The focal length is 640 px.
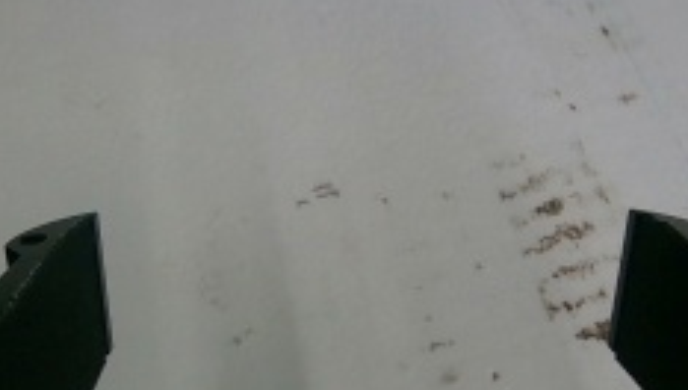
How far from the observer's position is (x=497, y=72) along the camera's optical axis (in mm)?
259

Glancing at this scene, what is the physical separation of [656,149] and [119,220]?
0.201 meters

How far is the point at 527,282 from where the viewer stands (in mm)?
225

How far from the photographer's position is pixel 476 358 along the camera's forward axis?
213 millimetres

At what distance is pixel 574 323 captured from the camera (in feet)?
0.725

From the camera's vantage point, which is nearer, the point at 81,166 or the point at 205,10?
the point at 81,166

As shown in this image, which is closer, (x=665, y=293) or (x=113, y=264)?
(x=665, y=293)

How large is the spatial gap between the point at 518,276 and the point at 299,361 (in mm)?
81

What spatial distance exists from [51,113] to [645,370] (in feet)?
0.693

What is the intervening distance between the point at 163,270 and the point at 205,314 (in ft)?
0.069

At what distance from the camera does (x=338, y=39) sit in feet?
0.846

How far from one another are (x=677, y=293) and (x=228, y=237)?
0.154 m

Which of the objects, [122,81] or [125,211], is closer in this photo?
[125,211]

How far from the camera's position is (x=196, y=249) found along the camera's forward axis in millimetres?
217

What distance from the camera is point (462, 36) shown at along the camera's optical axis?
26.5cm

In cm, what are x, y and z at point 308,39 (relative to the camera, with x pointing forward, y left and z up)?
(25.6, 1.5, 6.2)

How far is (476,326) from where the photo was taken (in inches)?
8.55

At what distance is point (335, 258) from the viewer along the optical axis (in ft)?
0.726

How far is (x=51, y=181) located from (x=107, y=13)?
0.076 m

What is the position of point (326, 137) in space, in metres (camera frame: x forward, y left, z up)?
(0.240, 0.007, 0.021)

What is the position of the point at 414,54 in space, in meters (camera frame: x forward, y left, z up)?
(0.259, -0.027, 0.056)

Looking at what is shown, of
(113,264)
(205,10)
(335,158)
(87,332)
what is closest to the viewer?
(87,332)

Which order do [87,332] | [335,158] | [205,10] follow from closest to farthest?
[87,332]
[335,158]
[205,10]
